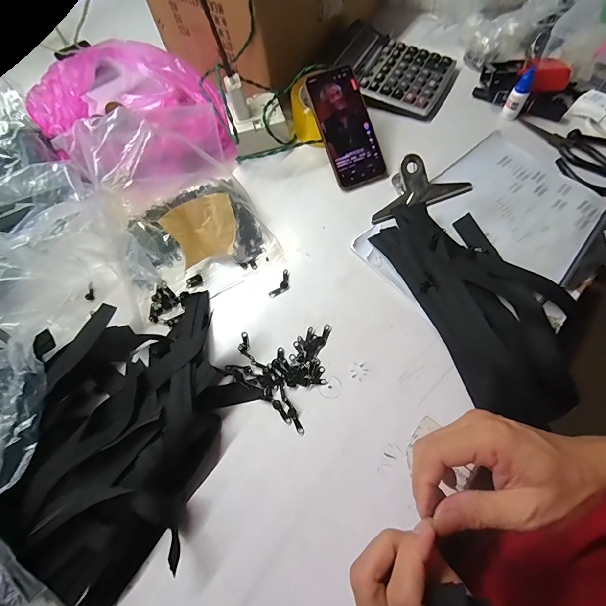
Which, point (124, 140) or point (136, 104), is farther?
point (136, 104)

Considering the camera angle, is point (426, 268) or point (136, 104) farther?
point (136, 104)

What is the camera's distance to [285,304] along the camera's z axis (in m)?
0.443

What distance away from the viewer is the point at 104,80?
25.80 inches

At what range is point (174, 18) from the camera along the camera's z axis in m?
0.561

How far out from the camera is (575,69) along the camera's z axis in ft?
1.869

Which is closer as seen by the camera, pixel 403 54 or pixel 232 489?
pixel 232 489

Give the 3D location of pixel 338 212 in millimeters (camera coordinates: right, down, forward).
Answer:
(52, -130, 498)

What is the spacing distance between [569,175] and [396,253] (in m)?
0.282

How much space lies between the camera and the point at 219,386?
40.2 centimetres

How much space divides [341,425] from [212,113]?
477 millimetres

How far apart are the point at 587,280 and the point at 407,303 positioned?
22.1 centimetres

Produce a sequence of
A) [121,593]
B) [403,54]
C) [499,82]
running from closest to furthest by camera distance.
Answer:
[121,593]
[499,82]
[403,54]

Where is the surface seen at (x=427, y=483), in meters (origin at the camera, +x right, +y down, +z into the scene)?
(0.083, 0.121, 0.233)

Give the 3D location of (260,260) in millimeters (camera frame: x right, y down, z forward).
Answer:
(-58, -58, 473)

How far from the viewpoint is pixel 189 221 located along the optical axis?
449mm

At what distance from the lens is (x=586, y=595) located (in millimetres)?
320

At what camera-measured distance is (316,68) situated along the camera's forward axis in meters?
0.525

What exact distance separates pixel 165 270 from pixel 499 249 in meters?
0.442

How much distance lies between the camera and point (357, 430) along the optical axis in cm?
36.7

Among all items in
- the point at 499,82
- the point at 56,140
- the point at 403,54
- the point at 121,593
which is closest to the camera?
the point at 121,593

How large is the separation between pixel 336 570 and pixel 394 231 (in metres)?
0.380

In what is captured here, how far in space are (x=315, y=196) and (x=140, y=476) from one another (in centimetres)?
40.9
